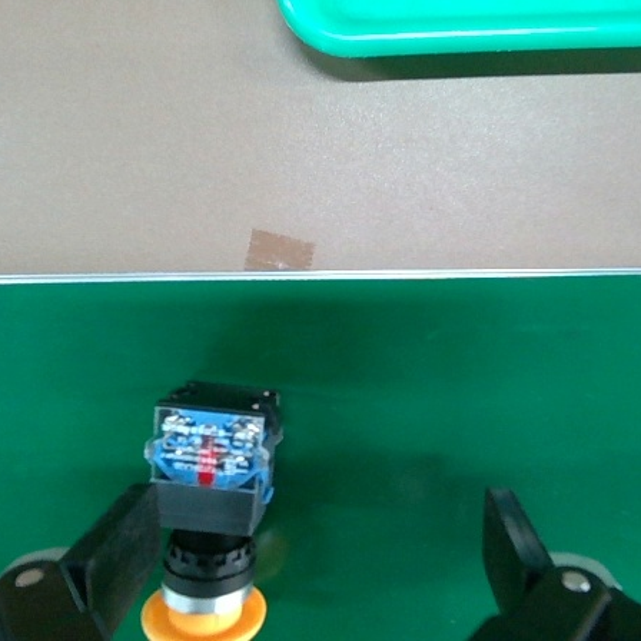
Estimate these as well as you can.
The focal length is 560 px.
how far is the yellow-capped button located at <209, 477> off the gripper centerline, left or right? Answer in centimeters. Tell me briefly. Should be 3.3 cm to the left.
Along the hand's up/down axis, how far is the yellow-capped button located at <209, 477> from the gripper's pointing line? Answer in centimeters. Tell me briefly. 1.0 cm up relative to the gripper axis.
